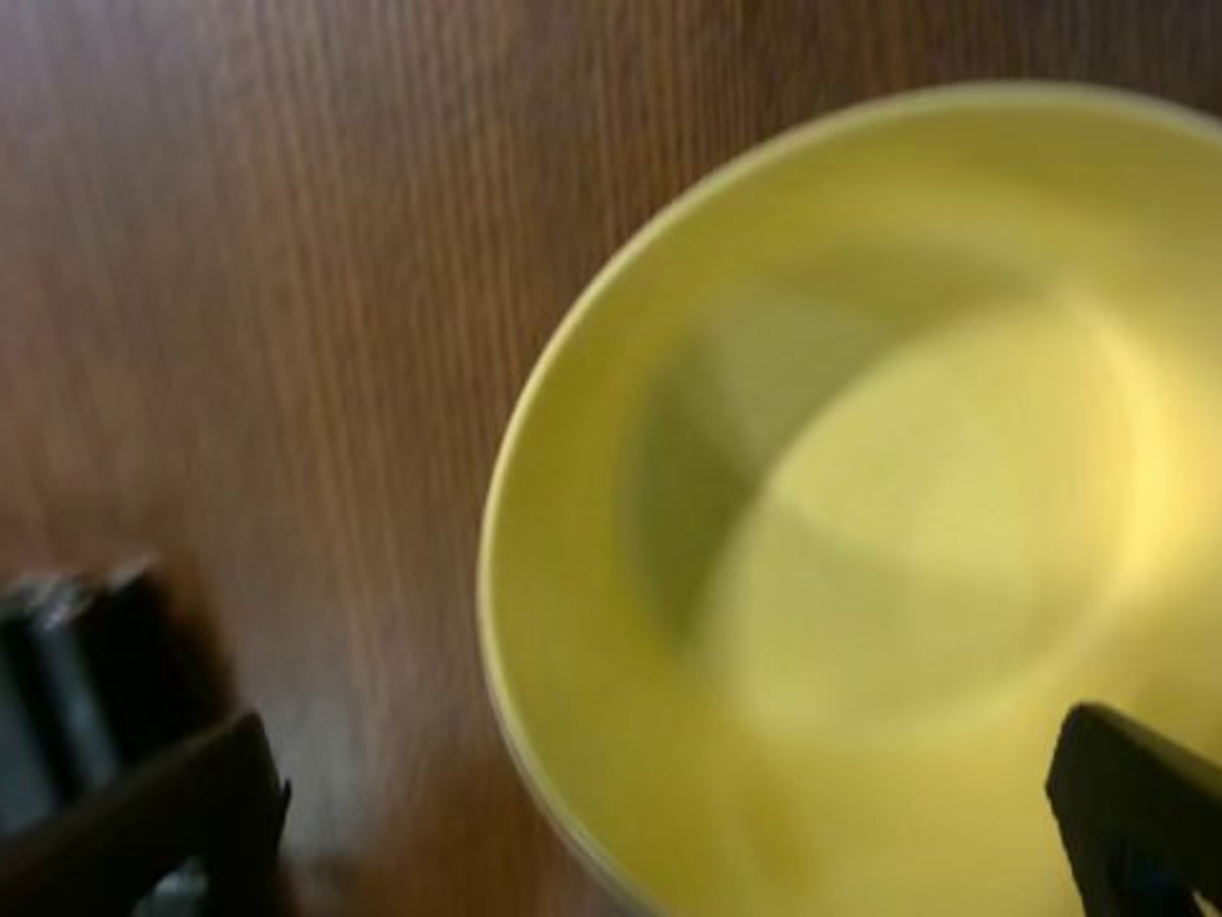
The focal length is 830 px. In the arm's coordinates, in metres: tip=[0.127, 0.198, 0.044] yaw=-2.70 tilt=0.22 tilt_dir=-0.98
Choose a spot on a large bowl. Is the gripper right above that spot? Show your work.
Large bowl: at (986, 449)
Where the gripper would land: (681, 575)
Gap right in the image ≈ 0.052 m
Gap up in the image ≈ 0.024 m
Image right, in the arm's axes = (cos(yaw), sin(yaw)) = (cos(-2.70), sin(-2.70)) = (-0.904, -0.427)
Image up, in the arm's axes = (-sin(yaw), cos(yaw)) = (0.427, -0.904)
Move = gap right · image right + gap up · image up = 0.052 · (-0.904, -0.427) + 0.024 · (0.427, -0.904) = (-0.037, -0.044) m
Goal = tip + move = (0.127, 0.198) + (-0.037, -0.044) = (0.090, 0.154) m
Distance to move = √((-0.037)² + (-0.044)²) = 0.057 m
Lined up (within 0.02 m)? 0.057 ≥ 0.02, so no
